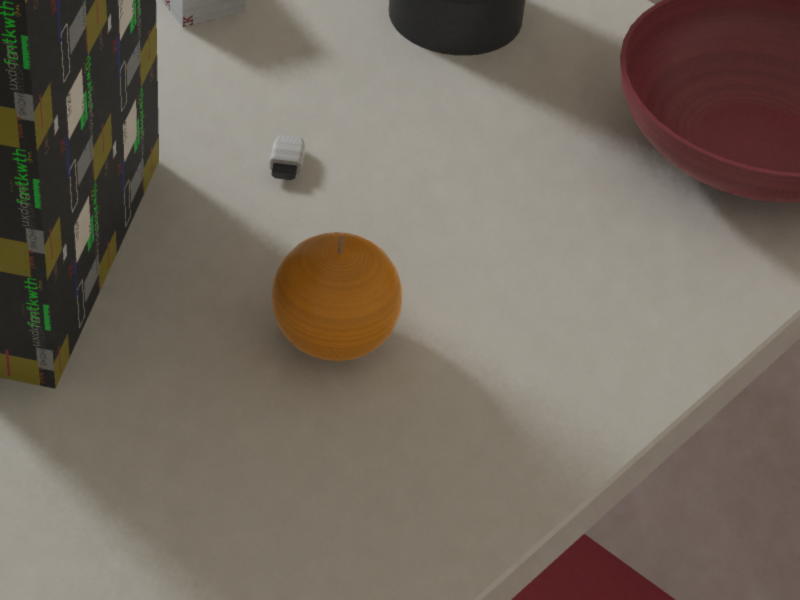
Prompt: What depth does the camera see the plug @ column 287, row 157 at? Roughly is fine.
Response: 110 cm

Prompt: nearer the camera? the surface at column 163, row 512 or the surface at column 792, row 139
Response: the surface at column 163, row 512

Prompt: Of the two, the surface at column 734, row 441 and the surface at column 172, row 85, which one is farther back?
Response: the surface at column 734, row 441

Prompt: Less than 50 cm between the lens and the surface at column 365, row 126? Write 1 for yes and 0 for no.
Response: 0

